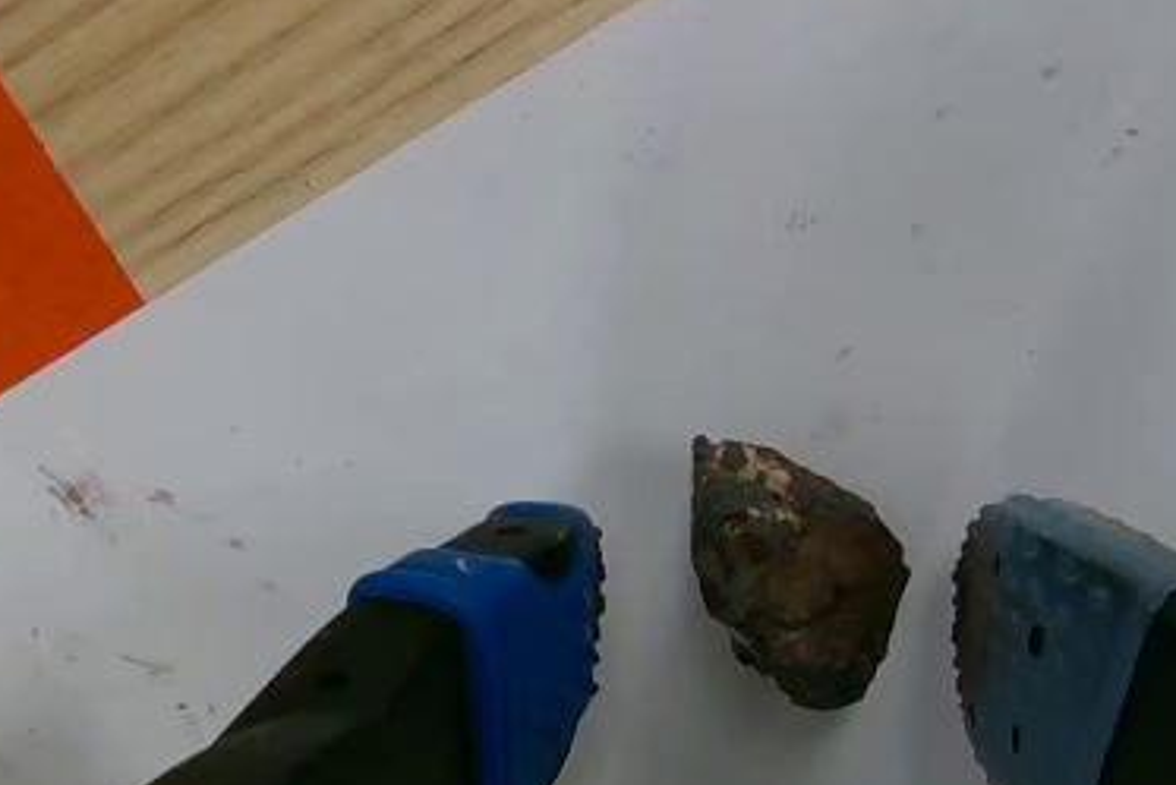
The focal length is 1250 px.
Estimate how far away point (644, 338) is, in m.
0.122
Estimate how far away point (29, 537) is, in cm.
12.7
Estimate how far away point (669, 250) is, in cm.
11.9
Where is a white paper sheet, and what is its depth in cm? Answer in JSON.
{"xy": [1032, 171], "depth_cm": 11.7}
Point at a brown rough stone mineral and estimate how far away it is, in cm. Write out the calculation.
Pixel: (802, 572)
Endpoints: (691, 524), (887, 632)
Apparent span = √((887 - 691)² + (632 - 524)²) = 224 px
Real span ≈ 2.0 cm
Depth = focal length × real span / apparent span = 1250 × 2.0 / 224 = 11.2 cm
